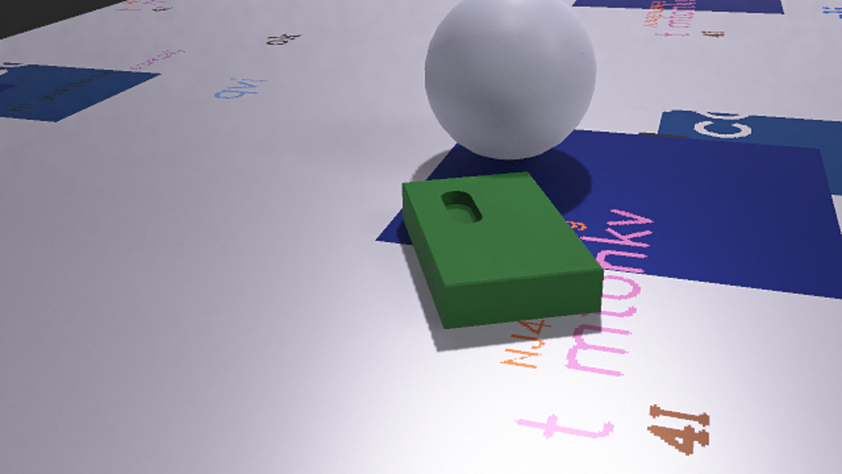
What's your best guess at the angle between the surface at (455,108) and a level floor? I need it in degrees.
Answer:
78
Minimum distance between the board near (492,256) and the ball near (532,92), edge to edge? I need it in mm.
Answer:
23
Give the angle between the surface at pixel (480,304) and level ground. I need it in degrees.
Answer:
90
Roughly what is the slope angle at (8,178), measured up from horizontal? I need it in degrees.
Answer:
0
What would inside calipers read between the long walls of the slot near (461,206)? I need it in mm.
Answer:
10
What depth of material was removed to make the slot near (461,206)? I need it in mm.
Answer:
5
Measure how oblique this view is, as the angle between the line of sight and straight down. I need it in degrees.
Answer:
64
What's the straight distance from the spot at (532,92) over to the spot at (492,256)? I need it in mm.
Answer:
88
